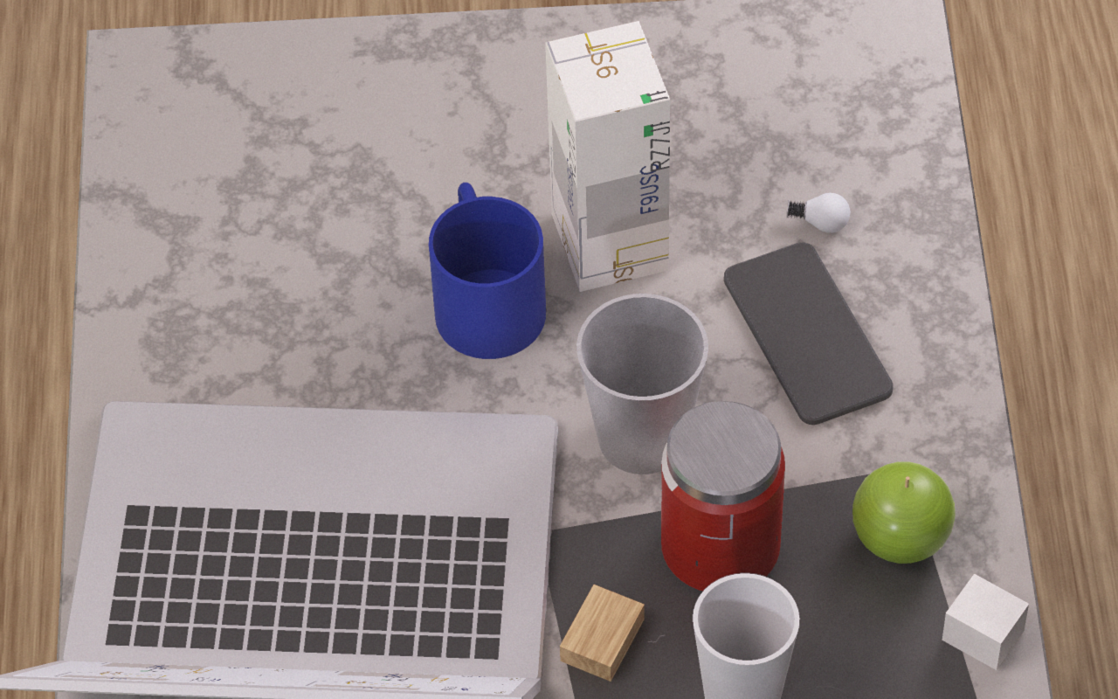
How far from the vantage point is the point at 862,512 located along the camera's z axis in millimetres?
2212

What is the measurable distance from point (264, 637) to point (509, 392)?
0.26 m

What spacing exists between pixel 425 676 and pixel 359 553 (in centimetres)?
12.9

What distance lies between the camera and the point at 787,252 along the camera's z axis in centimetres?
239.2

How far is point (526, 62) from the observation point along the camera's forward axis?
2514 mm

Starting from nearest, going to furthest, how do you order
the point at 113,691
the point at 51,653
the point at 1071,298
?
the point at 113,691 → the point at 51,653 → the point at 1071,298

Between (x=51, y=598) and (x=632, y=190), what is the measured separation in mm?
1123

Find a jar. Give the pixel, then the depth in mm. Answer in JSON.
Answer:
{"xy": [721, 494], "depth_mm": 2134}

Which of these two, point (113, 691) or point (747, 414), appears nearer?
point (113, 691)

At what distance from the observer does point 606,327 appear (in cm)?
225.5

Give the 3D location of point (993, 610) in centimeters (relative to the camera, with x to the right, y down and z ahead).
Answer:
(28.7, 17.2, 218.0)

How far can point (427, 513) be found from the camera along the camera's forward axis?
2.26 metres

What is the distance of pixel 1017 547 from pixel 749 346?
0.807ft

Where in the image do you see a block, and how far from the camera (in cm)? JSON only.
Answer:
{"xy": [602, 633], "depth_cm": 219.4}

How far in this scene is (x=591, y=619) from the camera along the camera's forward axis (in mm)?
2201

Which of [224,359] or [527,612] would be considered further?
[224,359]

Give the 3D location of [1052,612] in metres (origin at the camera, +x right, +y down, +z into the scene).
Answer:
(0.477, 0.253, 3.188)

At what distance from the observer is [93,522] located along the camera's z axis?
2.26m

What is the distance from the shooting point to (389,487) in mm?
2275
